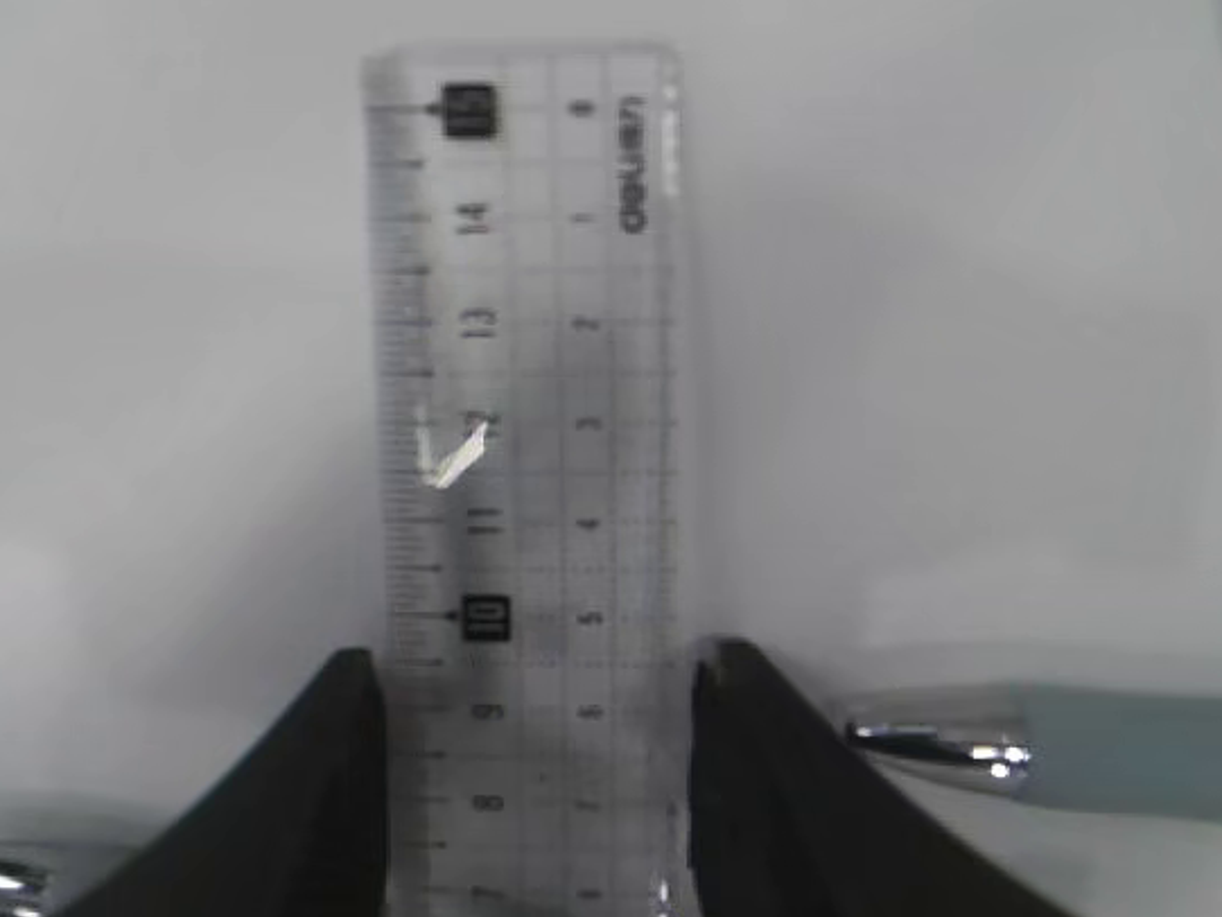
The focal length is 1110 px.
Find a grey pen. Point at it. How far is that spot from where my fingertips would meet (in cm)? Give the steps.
Where the fingertips would meet: at (534, 678), depth ≈ 12.1 cm
Grey pen: at (1074, 748), depth ≈ 11.0 cm
Forward = object depth - fingertip depth = 11.0 - 12.1 = -1.1 cm
Right of the fingertips ≈ 5.3 cm
Down from the fingertips ≈ 0.4 cm
Total distance = √(forward² + right² + down²) = √((-1.1)² + 5.3² + 0.4²) = 5.4 cm
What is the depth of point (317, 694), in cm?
10.3
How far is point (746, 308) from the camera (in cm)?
11.1
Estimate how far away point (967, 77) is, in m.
0.104
